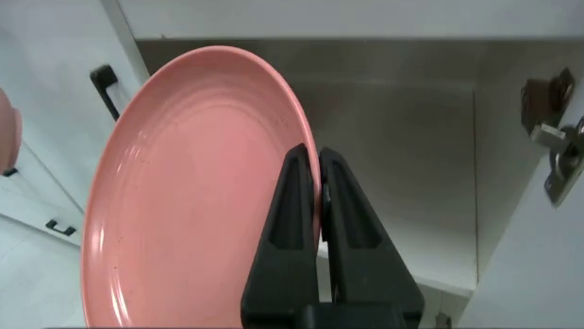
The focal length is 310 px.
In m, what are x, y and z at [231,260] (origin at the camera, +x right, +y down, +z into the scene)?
(-0.030, 0.047, 0.150)

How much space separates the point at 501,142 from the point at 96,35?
0.45 m

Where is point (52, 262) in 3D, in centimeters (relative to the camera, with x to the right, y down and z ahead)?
(-78.7, 32.1, 100.1)

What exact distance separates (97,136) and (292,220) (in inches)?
17.50

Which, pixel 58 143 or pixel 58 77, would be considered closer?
pixel 58 77

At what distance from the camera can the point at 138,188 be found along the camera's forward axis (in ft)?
0.60

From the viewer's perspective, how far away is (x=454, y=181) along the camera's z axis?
0.47 meters

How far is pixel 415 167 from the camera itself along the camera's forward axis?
1.667 ft

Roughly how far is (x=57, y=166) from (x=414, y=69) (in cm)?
75.6

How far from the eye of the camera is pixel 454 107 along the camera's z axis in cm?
61.0

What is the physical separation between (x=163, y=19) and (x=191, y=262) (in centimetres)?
19.3

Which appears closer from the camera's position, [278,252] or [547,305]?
[278,252]

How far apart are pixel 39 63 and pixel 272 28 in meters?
0.34

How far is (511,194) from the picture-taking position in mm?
267

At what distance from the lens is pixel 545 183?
0.19 meters

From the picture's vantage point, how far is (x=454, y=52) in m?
0.59

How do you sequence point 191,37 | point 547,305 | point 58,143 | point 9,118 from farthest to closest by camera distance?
point 58,143 → point 9,118 → point 191,37 → point 547,305

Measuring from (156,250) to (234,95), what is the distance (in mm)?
98

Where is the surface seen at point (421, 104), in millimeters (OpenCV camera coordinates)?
(267, -124, 636)

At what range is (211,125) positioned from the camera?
16.6 cm

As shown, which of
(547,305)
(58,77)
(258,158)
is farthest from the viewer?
(58,77)

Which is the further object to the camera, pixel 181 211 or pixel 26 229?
pixel 26 229

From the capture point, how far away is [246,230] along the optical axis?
14.8cm
